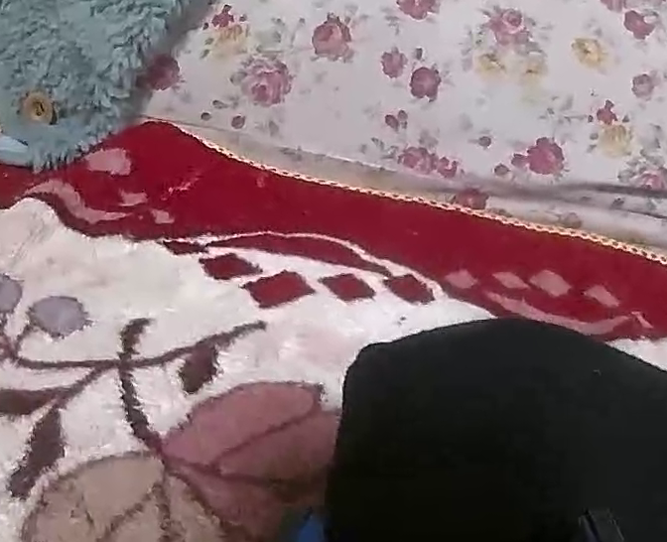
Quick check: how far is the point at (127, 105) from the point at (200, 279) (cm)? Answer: 18.3
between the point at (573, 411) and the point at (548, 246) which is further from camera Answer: point at (548, 246)
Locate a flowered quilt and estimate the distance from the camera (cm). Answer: (605, 31), 37.1 centimetres
